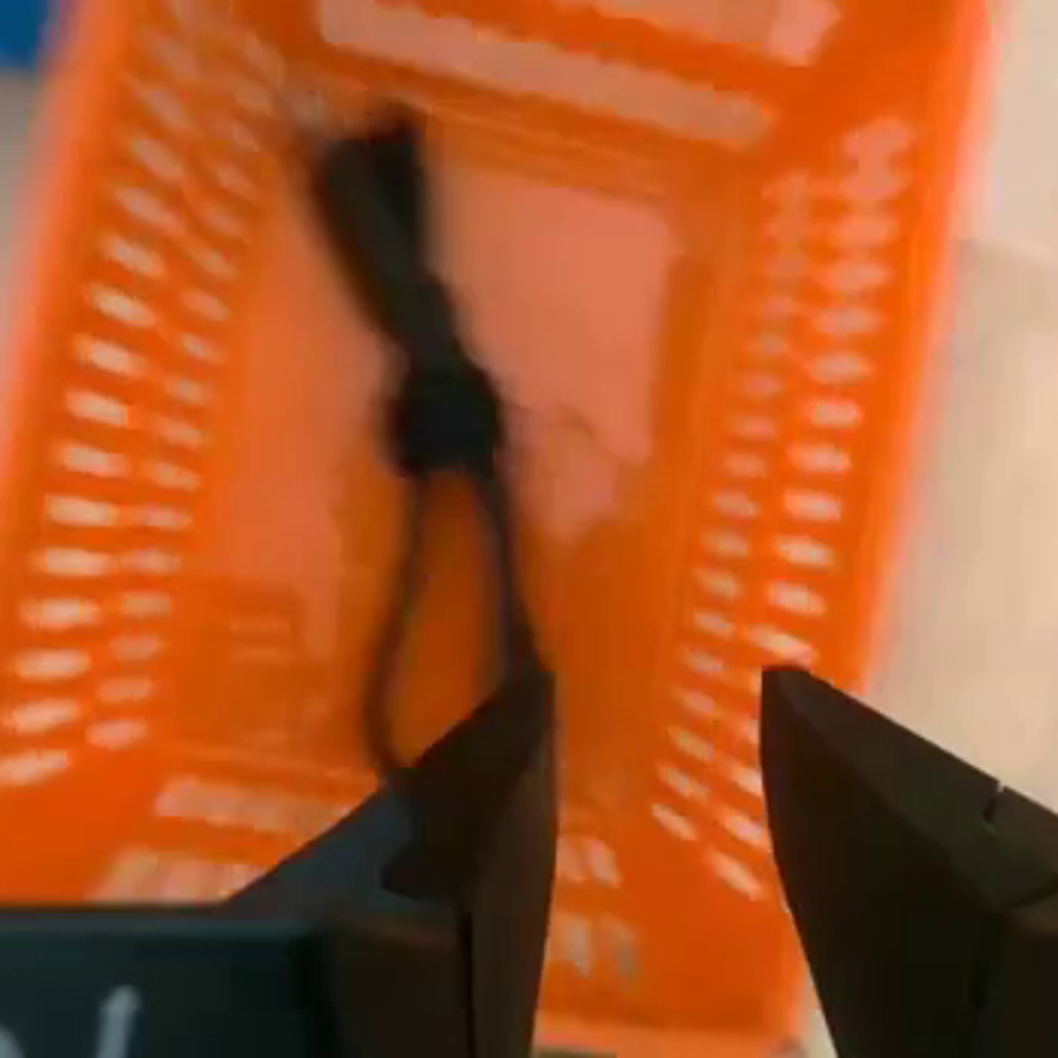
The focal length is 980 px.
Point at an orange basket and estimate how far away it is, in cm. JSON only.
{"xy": [693, 143], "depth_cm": 18.3}
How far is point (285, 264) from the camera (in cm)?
17.5
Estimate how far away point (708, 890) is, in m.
0.163
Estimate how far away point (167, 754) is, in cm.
17.2
